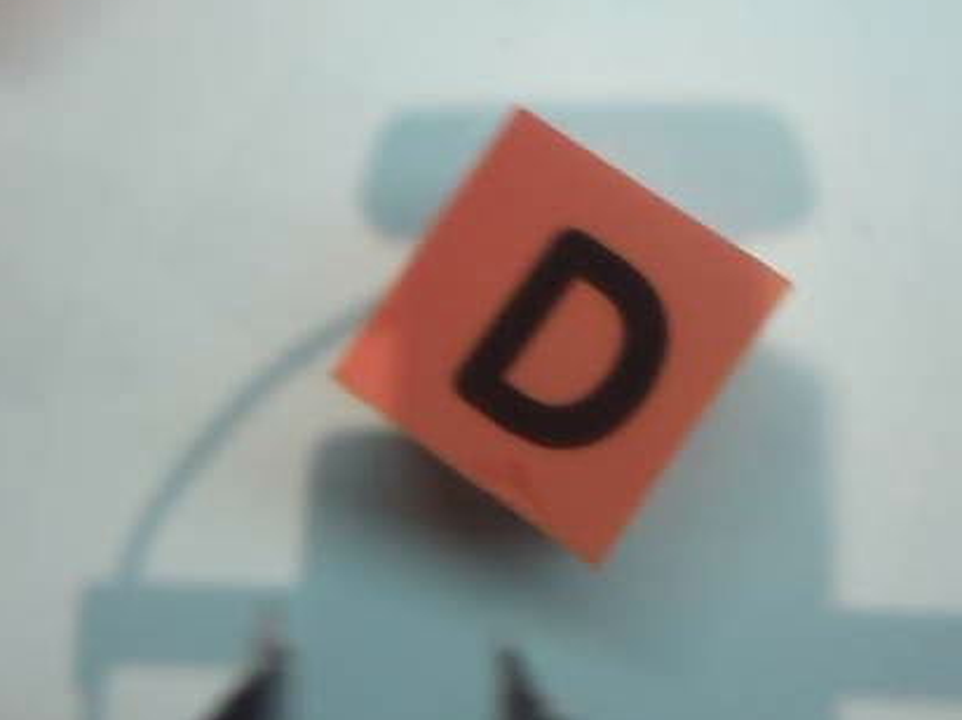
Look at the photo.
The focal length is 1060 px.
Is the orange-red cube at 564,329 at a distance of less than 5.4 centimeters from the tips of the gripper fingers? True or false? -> false
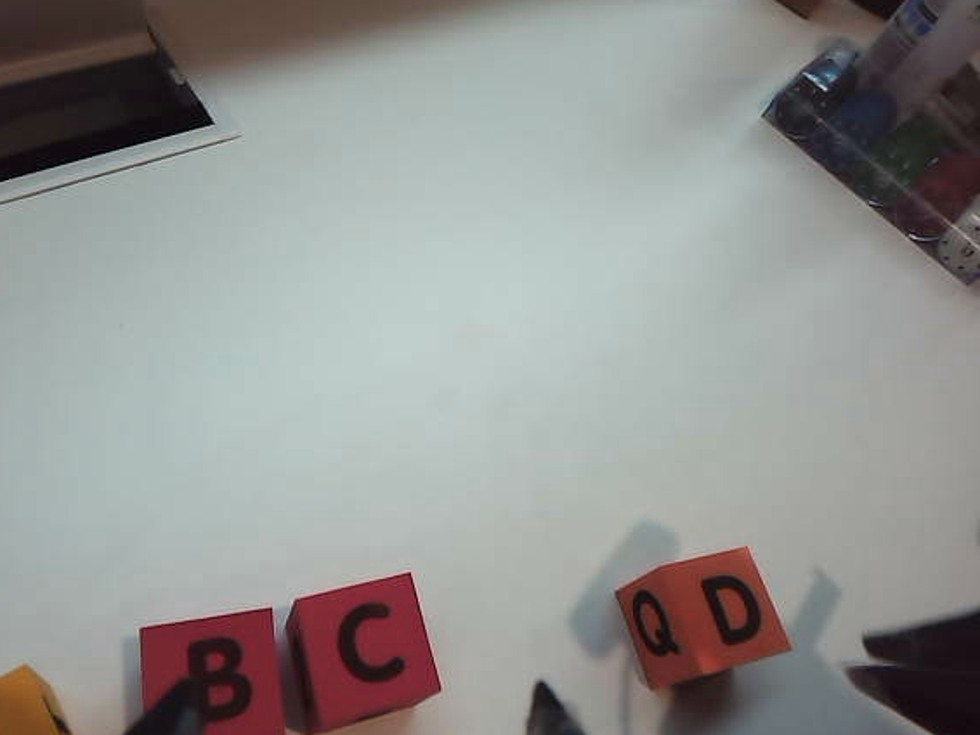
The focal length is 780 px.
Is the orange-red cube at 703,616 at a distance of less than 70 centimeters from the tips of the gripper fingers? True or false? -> true
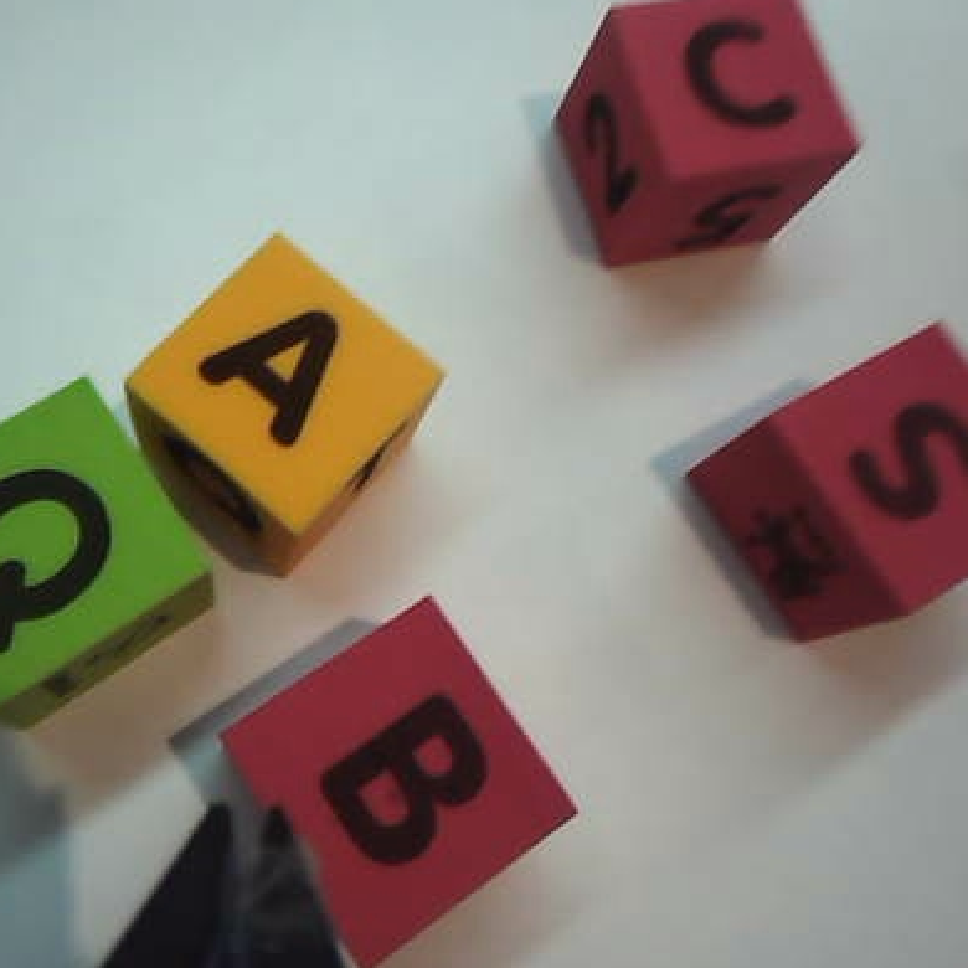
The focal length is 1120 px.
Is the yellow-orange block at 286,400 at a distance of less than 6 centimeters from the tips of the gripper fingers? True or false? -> false
